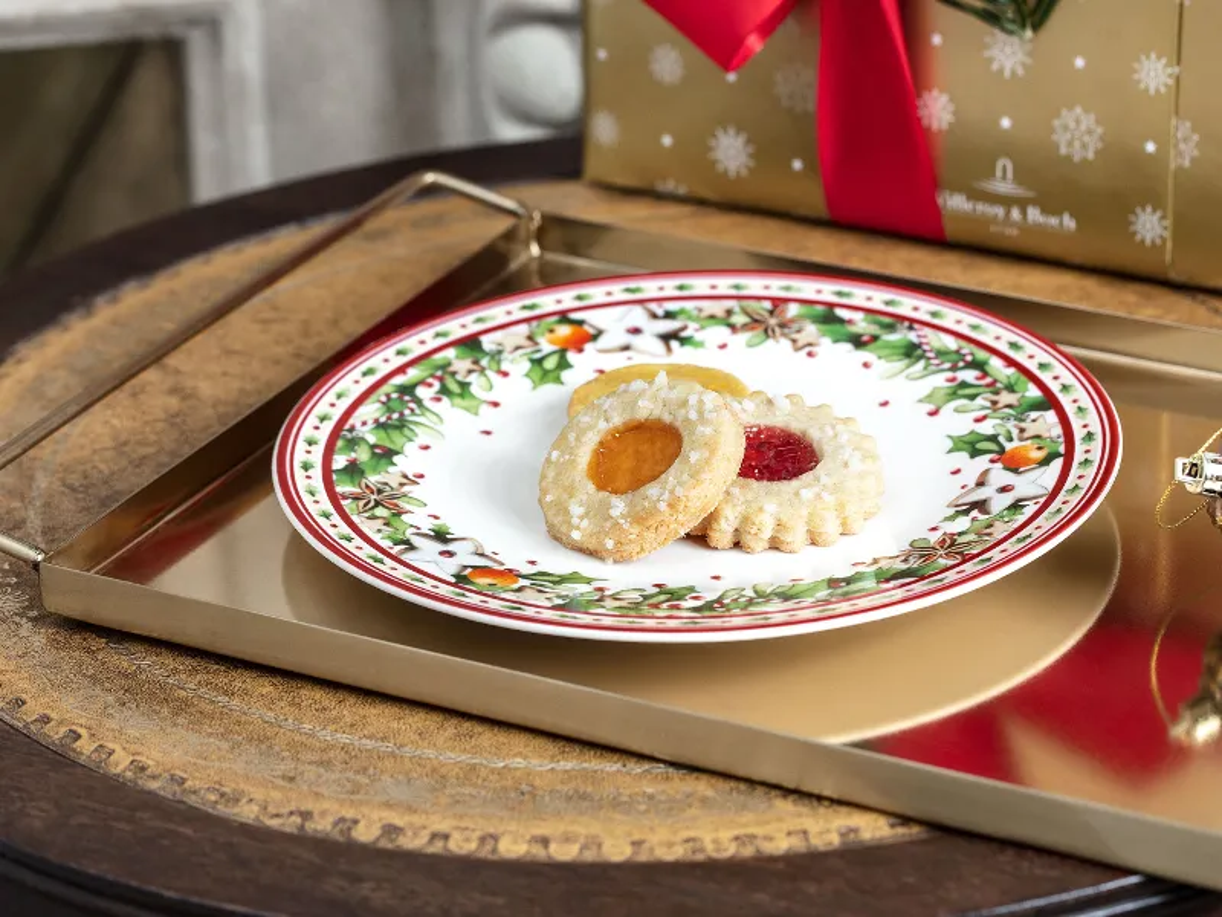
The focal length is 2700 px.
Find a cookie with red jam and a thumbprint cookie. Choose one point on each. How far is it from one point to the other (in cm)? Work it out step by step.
Cookie with red jam: at (796, 479), depth ≈ 68.1 cm
Thumbprint cookie: at (639, 468), depth ≈ 67.9 cm
Gap in the image plane ≈ 4.0 cm
Depth gap = 68.1 − 67.9 = 0.2 cm
Total distance = √(gap in the image plane² + depth gap²) = √(4.0² + 0.2²) = 4.0 cm
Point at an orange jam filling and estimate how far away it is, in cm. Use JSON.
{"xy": [634, 456], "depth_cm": 68.2}
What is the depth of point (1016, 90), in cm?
84.5
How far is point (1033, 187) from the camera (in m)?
0.860
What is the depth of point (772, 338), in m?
0.783
